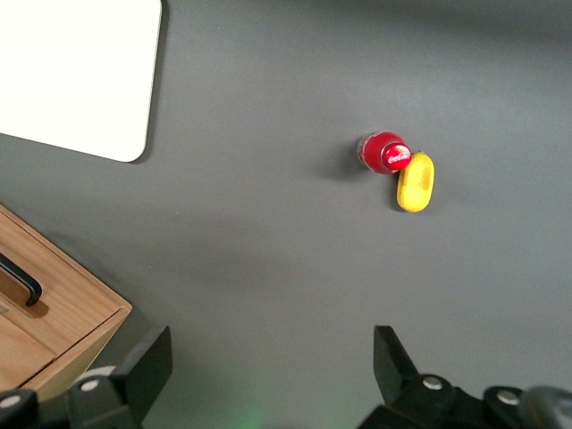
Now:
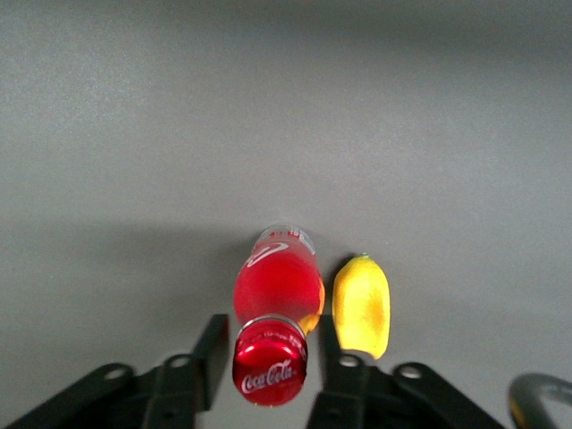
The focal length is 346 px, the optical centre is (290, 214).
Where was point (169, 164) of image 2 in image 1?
[314, 92]
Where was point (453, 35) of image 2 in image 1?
[490, 25]
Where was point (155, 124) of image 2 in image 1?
[308, 69]
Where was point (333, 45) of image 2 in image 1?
[417, 27]
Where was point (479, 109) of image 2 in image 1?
[500, 71]
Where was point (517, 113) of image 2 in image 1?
[523, 75]
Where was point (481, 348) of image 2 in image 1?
[483, 217]
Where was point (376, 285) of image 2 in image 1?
[427, 166]
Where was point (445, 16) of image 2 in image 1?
[486, 13]
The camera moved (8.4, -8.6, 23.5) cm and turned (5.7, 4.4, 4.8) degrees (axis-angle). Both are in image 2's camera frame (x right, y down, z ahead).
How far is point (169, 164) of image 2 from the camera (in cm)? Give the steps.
Match in image 1: (314, 92)
Lens distortion: small
With the camera's turn undone = (314, 92) rotated by (-5.7, -4.4, -4.8) degrees = (279, 129)
Disparity in x = 279 - 169 = 110 px
Pixels from centre = 279 - 290 = -11 px
Depth = (focal length × move right - pixels from centre × move ahead) / disparity = (346 × 8.4 - (-11) × 23.5) / 110 = (2906.4 - (-258.5)) / 110 = 3164.9 / 110 = 28.8 cm
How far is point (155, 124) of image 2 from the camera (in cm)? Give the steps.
Match in image 1: (308, 69)
Lens distortion: small
With the camera's turn undone = (308, 69) rotated by (-5.7, -4.4, -4.8) degrees = (271, 108)
Disparity in x = 271 - 155 = 116 px
Pixels from centre = 271 - 290 = -19 px
Depth = (focal length × move right - pixels from centre × move ahead) / disparity = (346 × 8.4 - (-19) × 23.5) / 116 = (2906.4 - (-446.5)) / 116 = 3352.9 / 116 = 28.9 cm
